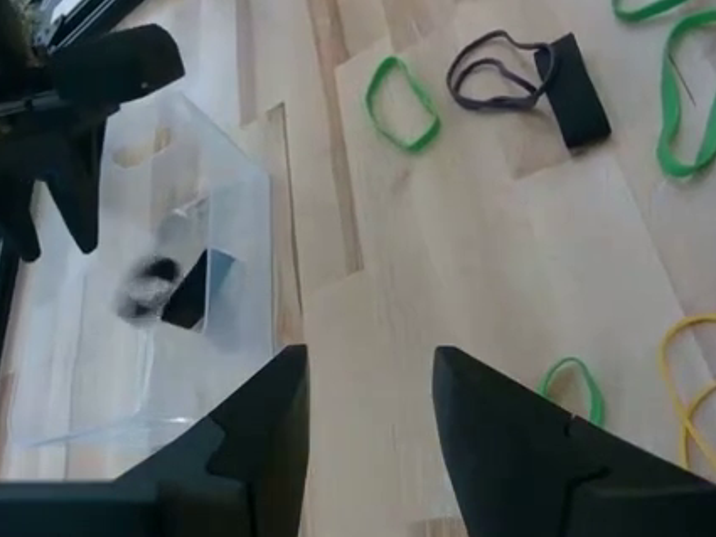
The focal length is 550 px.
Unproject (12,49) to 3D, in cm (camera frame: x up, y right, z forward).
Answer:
(9.8, -15.4, 23.3)

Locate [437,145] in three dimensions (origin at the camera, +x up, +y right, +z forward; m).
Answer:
(0.067, 0.042, 0.300)

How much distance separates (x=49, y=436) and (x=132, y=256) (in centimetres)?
15.6

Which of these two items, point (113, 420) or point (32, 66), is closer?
point (32, 66)

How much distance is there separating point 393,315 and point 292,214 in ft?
0.35

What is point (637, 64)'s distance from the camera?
253 mm

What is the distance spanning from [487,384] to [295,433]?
0.03 meters

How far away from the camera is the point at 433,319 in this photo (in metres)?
0.27

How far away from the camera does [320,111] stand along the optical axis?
1.194ft

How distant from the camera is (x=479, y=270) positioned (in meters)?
0.26

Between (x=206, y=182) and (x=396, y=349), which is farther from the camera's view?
(x=206, y=182)

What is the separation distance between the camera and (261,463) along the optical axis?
0.06 m

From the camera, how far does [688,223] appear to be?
0.22 meters

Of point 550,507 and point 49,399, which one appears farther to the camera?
point 49,399

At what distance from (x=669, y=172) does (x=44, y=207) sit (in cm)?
56.6

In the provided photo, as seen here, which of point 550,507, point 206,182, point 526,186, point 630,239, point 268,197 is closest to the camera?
point 550,507

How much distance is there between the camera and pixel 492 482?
0.259 feet

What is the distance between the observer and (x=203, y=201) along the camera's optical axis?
0.40 metres

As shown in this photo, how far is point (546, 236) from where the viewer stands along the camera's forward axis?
0.25 meters

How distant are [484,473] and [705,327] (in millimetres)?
163

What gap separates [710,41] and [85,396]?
1.442ft

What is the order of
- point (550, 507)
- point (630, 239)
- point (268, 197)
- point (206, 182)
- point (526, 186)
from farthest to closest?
point (206, 182), point (268, 197), point (526, 186), point (630, 239), point (550, 507)

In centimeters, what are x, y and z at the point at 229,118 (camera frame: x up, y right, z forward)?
(11.7, -10.0, 42.1)
